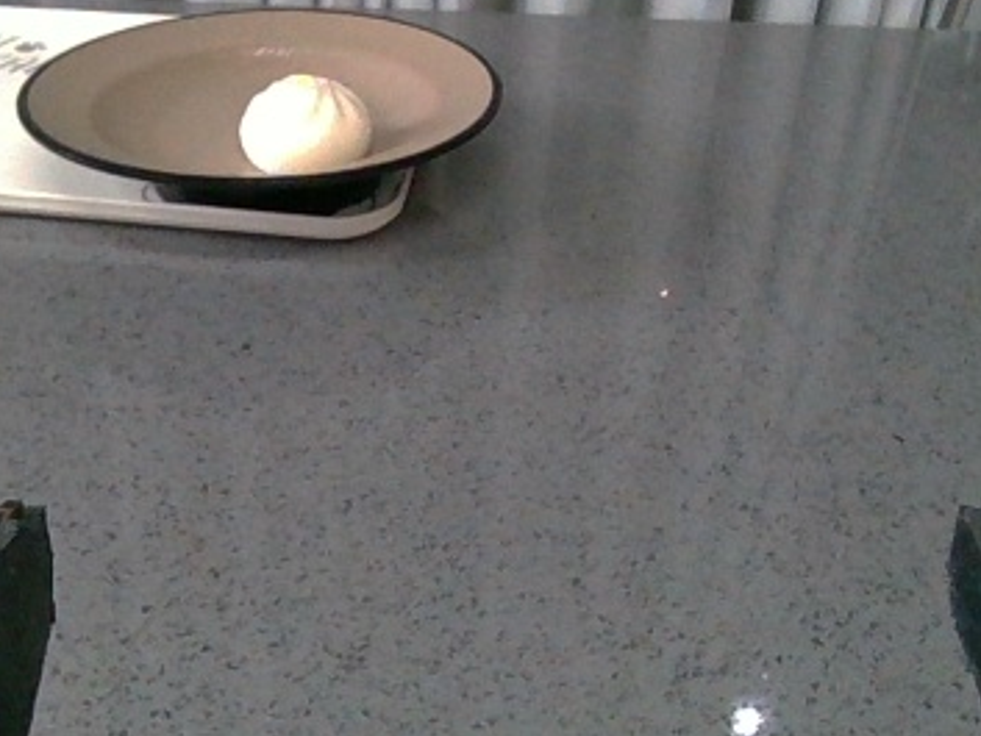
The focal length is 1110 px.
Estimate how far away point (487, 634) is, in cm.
29.9
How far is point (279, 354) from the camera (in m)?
0.412
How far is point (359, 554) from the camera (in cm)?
32.5
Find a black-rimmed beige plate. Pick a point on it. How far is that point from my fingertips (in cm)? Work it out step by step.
Where the fingertips would meet: pixel (474, 537), depth ≈ 10.0 cm
Black-rimmed beige plate: pixel (143, 101), depth ≈ 55.7 cm
Forward = object depth - fingertip depth = 55.7 - 10.0 = 45.7 cm
Right of the fingertips ≈ -13.1 cm
Down from the fingertips ≈ -11.7 cm
Total distance = √(forward² + right² + down²) = √(45.7² + (-13.1)² + (-11.7)²) = 49.0 cm
